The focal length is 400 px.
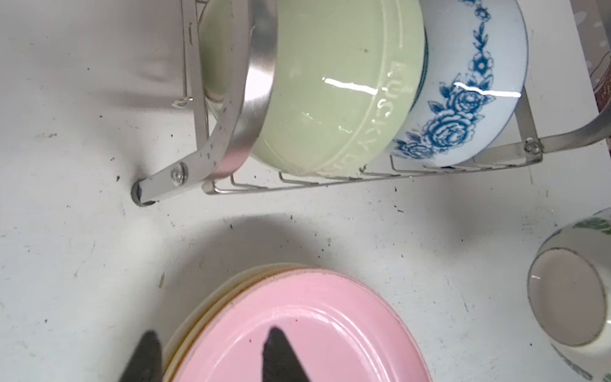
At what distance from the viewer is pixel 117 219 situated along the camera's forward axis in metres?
0.233

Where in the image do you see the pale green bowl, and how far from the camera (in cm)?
(323, 56), 15.7 cm

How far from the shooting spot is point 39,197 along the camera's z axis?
0.672ft

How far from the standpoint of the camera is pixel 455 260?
435 millimetres

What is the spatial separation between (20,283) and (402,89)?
20.8cm

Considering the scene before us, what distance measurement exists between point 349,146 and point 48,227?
166 millimetres

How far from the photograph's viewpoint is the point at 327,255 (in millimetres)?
337

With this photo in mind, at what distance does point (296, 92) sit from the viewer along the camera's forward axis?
0.159 m

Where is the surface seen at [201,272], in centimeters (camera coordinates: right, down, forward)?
(-6.8, 4.8, 26.7)

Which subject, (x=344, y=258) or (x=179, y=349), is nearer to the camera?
(x=179, y=349)

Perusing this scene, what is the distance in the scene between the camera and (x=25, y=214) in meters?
0.200

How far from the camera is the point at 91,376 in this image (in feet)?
0.726

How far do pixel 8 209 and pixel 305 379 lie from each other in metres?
0.192

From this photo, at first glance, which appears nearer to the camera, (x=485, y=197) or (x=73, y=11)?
(x=73, y=11)

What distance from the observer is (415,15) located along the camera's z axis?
0.569 ft

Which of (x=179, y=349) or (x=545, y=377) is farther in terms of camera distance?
(x=545, y=377)

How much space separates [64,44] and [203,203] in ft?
0.432

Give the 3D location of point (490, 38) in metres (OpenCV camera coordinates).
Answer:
(0.089, -0.072, 0.219)
